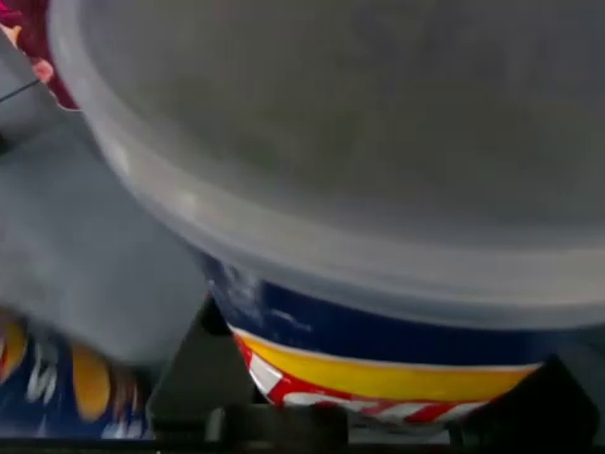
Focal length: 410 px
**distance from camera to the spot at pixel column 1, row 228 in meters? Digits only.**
0.374

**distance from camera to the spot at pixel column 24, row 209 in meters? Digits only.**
0.384

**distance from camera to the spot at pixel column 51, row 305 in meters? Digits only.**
0.327

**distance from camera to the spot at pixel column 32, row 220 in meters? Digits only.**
0.377

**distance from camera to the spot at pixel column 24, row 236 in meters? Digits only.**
0.367

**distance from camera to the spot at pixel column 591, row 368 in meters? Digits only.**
0.267

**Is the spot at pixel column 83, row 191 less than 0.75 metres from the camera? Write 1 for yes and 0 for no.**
1

